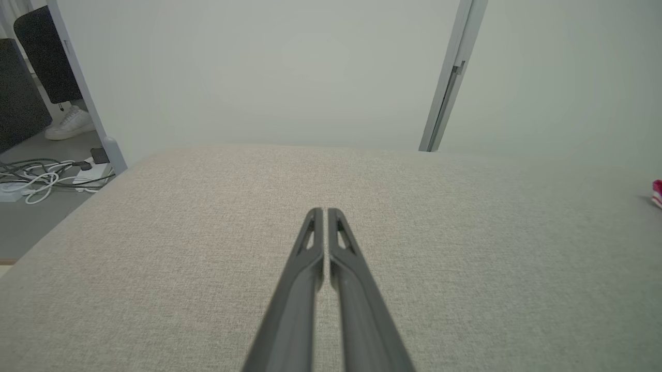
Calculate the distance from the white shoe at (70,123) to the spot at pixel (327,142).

157.6 centimeters

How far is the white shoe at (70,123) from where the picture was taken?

134.8 centimeters

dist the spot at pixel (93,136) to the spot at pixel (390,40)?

169.0 centimeters

